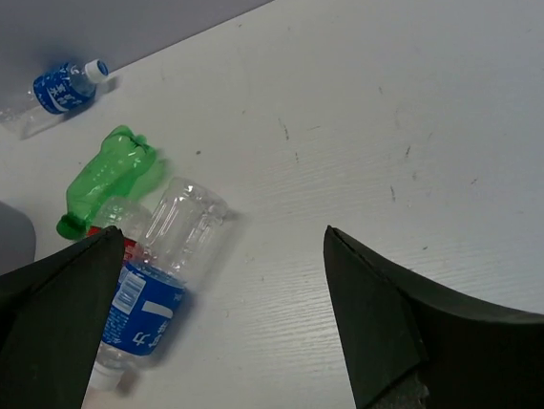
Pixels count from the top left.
Query: After mirroring the image left-to-right, which would appear higher, the green bottle located at (125,169) or the blue label located at (148,296)? Format: JSON
Result: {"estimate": "the green bottle"}
Query: If a printer prints this photo starting from its top edge, which of the blue label located at (148,296) or the green bottle located at (125,169) gets printed first? Format: JSON
Result: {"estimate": "the green bottle"}
